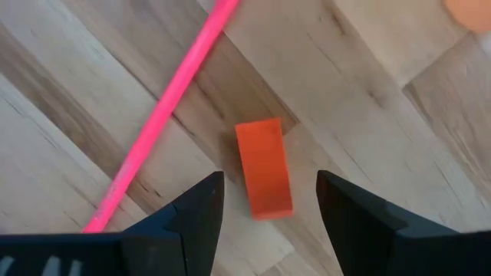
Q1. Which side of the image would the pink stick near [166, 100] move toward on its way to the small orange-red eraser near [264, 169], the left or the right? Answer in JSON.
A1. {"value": "right"}

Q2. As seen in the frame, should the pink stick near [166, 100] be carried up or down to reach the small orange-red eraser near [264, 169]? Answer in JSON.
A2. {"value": "down"}

